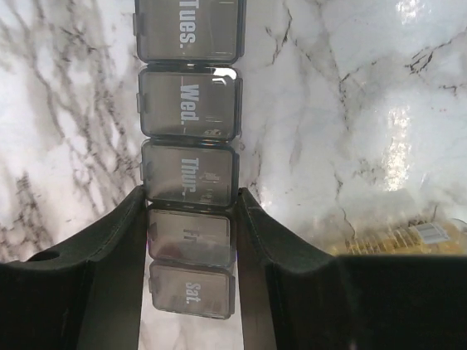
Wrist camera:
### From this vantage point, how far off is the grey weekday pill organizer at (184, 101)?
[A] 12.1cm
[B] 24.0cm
[A] 12.1cm

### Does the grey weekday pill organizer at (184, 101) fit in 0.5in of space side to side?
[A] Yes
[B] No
[B] No

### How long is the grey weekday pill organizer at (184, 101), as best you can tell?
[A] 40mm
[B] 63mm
[A] 40mm

